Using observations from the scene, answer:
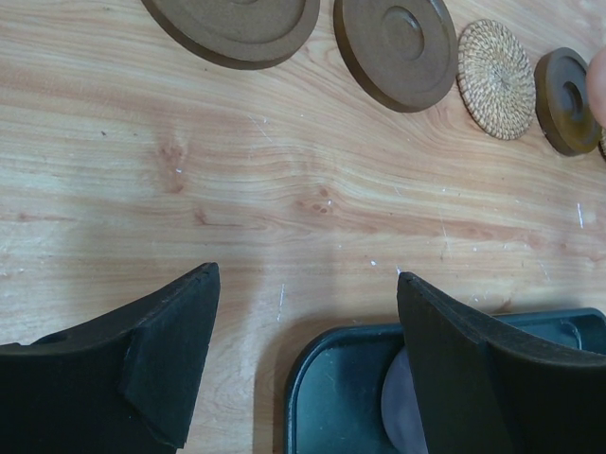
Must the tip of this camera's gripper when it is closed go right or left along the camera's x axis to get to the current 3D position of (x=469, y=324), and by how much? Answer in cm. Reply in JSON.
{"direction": "right", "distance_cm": 4.0}

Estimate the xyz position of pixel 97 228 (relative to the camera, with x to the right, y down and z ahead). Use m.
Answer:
(-0.099, -0.001, 0.172)

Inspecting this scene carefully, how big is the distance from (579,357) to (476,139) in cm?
27.9

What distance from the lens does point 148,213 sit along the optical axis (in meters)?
0.183

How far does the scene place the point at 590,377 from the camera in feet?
0.155

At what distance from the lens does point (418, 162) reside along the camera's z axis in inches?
10.78

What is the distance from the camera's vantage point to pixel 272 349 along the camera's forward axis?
0.209 metres

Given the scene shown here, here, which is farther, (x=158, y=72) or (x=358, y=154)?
(x=358, y=154)

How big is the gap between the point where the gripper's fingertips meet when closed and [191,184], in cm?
8.6

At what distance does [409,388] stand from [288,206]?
0.129 meters

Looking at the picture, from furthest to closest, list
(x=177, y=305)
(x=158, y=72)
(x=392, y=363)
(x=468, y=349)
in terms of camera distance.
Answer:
(x=392, y=363), (x=158, y=72), (x=177, y=305), (x=468, y=349)

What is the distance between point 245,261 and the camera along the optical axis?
20.5 centimetres

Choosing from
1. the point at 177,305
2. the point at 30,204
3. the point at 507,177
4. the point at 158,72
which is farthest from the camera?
the point at 507,177

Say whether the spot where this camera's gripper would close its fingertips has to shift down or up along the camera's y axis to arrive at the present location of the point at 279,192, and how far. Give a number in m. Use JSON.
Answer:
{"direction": "up", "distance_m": 0.041}

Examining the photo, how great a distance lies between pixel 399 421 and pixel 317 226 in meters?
0.126

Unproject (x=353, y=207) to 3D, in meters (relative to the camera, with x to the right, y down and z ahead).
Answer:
(0.029, -0.015, 0.243)

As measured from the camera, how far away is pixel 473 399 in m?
0.079

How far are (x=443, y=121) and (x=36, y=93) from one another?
262 mm

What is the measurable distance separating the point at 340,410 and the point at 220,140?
0.572ft

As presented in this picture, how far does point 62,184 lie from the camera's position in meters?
0.166

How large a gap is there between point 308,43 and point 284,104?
0.153 feet

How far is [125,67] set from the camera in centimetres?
18.2

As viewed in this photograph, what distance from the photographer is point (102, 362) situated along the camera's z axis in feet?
0.220

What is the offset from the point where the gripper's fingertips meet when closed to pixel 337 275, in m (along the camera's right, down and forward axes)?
(0.019, 0.010, 0.083)

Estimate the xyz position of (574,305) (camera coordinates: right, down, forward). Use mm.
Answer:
(262, 75, 361)
